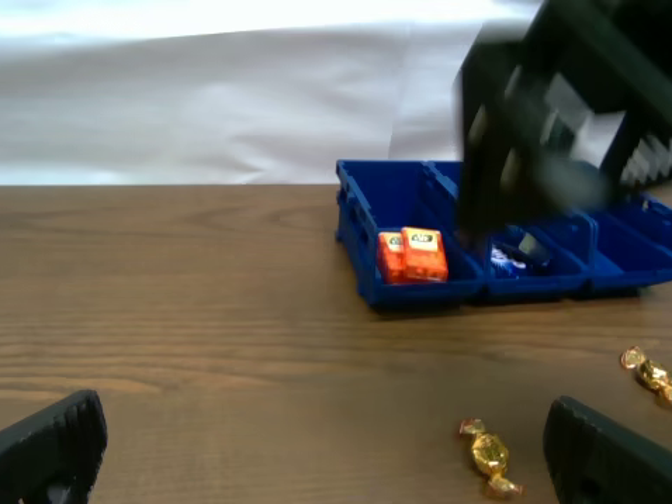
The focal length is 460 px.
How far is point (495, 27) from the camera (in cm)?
53.4
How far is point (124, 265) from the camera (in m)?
0.436
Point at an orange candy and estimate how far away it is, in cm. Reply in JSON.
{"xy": [423, 241], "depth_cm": 40.6}
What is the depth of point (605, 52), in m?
0.139
